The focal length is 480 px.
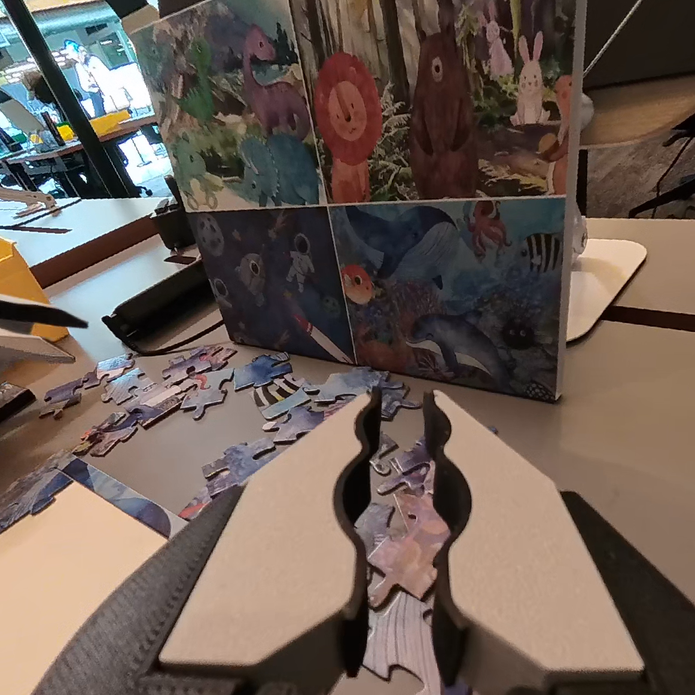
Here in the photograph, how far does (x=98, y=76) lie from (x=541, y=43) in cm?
638.2

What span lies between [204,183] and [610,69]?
27.6 centimetres

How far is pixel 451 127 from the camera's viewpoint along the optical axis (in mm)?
256

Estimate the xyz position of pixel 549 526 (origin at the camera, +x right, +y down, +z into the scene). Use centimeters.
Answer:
(3.6, 3.2, 7.7)

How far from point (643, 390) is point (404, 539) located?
0.161 meters

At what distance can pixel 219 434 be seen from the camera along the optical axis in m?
0.343

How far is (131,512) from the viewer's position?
0.296m

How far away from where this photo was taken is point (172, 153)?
40.8 centimetres

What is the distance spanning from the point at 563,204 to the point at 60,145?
4.804 meters

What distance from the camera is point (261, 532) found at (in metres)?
0.082

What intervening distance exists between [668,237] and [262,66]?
1.096 feet

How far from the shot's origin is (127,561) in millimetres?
261

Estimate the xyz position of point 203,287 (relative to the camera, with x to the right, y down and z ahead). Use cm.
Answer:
(-15.3, -5.4, 57.4)

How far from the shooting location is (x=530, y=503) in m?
0.083

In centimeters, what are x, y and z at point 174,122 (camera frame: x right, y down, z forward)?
(-11.6, -14.8, 39.2)

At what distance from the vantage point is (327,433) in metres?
0.110

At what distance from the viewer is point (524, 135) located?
23.3 cm
